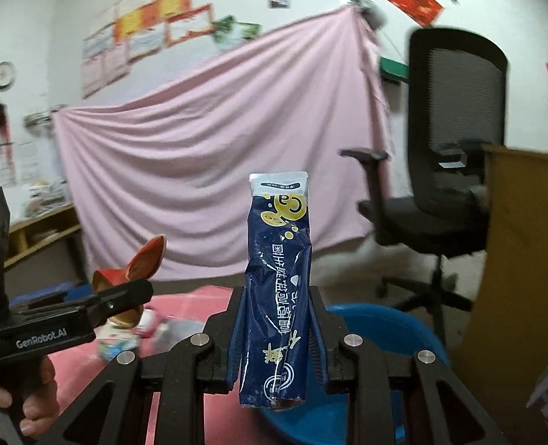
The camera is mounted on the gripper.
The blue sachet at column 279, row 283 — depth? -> 4 in
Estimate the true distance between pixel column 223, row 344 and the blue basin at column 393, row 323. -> 14 in
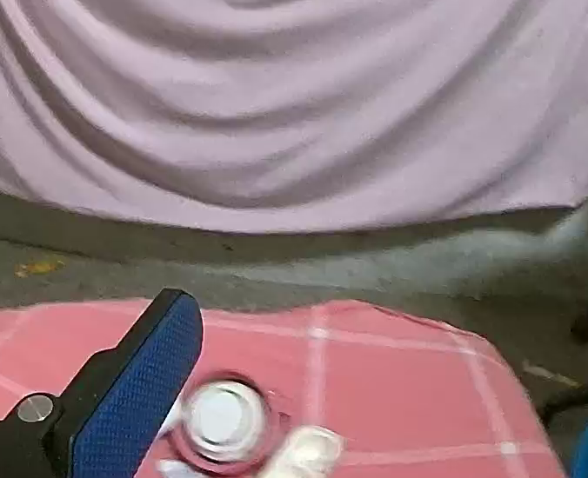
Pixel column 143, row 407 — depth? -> 4 in
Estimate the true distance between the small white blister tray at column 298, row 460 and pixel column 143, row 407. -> 7 in
